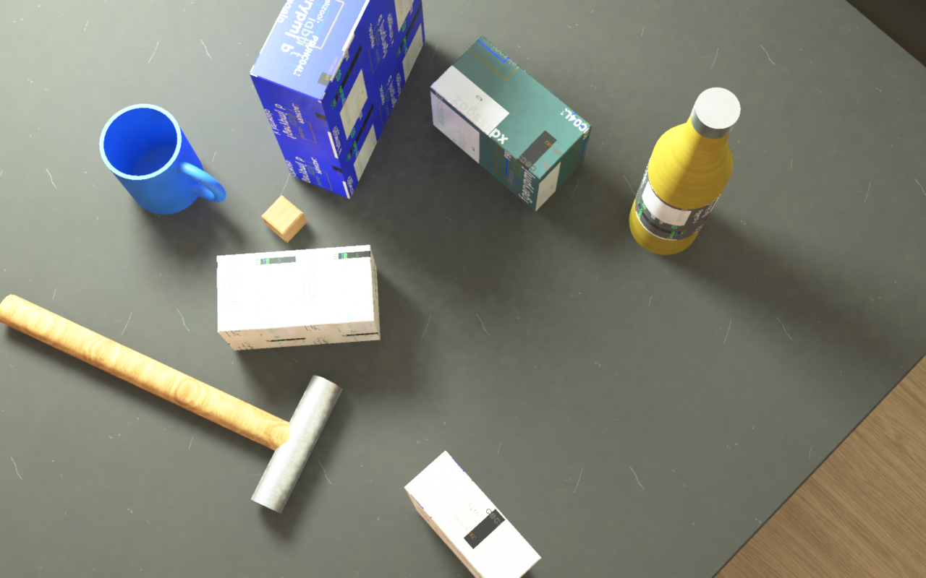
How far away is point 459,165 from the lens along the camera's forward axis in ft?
3.331

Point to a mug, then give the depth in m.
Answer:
(149,150), 1.018 m

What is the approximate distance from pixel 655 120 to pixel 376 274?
28.1 cm

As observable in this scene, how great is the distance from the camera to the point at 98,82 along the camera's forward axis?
1.041 meters

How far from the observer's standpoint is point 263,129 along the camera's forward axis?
1.026m

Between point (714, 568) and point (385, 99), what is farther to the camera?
point (385, 99)

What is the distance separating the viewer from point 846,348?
96.7 centimetres

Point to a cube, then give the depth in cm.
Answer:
(284, 219), 97.7 cm

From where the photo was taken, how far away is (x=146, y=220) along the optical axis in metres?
1.004

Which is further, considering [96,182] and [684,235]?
[96,182]

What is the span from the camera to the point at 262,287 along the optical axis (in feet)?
3.016

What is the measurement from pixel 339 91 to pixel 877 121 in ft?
1.591

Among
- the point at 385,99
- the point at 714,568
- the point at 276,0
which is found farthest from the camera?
the point at 276,0

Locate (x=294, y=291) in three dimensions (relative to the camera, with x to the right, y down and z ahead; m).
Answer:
(-0.133, 0.002, 0.918)

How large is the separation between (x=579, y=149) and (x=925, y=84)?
0.326 meters

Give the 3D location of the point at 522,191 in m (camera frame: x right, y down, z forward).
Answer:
(0.050, -0.083, 0.984)

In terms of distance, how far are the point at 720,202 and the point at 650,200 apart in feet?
0.412

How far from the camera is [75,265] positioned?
994 millimetres

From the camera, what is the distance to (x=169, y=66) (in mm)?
1044
